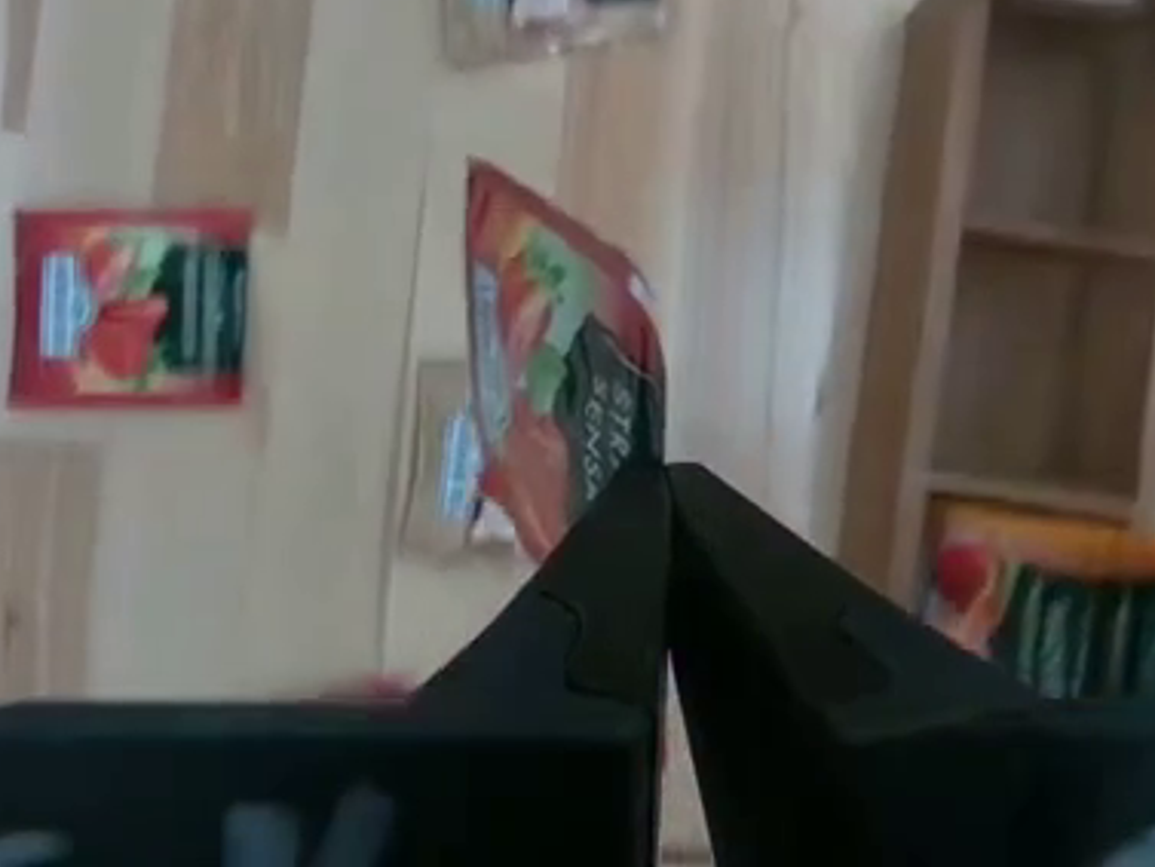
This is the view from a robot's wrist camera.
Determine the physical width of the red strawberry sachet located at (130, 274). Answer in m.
0.074 meters
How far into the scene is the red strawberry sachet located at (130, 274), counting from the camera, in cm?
32.3 centimeters
